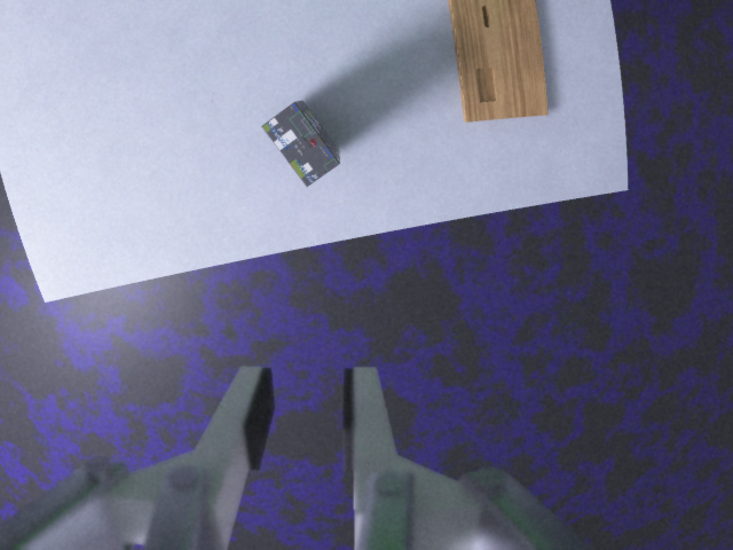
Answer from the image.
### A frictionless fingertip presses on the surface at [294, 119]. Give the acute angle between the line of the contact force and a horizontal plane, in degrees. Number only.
90

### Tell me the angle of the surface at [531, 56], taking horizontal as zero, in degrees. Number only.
0

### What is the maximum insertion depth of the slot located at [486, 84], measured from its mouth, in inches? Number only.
0.2

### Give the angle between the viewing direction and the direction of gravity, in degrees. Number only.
22

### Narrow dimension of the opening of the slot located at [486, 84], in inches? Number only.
0.8

